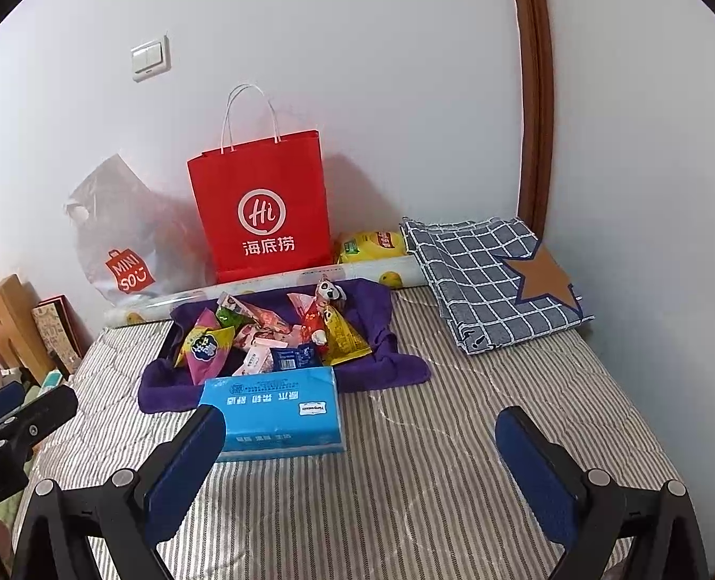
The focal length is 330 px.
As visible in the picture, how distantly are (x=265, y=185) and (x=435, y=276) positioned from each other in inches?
12.26

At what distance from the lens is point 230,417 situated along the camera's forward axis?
29.5 centimetres

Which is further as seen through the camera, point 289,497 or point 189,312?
point 189,312

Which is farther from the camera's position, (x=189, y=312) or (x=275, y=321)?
(x=189, y=312)

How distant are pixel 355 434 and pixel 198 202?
0.45 metres

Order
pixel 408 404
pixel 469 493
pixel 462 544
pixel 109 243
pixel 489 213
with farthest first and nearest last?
1. pixel 489 213
2. pixel 109 243
3. pixel 408 404
4. pixel 469 493
5. pixel 462 544

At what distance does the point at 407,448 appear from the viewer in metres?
0.32

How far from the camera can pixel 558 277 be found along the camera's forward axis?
508mm

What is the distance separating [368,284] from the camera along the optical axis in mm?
539

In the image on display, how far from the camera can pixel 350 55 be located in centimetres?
51.2

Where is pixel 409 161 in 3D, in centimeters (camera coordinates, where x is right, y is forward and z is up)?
(10.7, 63.8, 27.0)

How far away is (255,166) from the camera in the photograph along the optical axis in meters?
0.49

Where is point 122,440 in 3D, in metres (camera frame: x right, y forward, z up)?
(-0.320, 0.320, -0.196)

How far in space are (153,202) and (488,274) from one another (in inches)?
24.14

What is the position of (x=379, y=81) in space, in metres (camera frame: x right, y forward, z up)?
(0.041, 0.545, 0.412)

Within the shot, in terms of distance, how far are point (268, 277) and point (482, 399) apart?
0.39 meters

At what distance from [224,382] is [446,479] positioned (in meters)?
0.26

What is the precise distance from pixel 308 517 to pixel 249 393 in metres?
0.14

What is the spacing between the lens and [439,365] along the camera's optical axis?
0.42m

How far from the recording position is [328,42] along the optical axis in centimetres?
49.2

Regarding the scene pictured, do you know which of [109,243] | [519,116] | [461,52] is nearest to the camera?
[109,243]

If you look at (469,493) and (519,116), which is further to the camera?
(519,116)

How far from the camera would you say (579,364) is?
39.1cm
